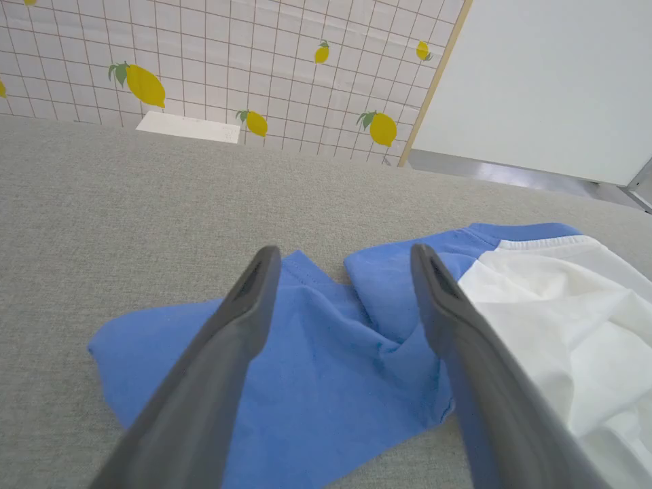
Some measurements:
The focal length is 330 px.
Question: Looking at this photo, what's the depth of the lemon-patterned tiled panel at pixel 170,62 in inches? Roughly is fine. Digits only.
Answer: 28

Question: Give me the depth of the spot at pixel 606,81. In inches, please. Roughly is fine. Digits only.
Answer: 40

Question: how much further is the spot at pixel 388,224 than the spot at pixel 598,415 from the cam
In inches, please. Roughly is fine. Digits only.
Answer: 6

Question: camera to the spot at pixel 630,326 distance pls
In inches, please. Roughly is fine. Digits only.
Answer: 9

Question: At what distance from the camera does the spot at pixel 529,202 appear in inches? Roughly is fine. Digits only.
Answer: 17

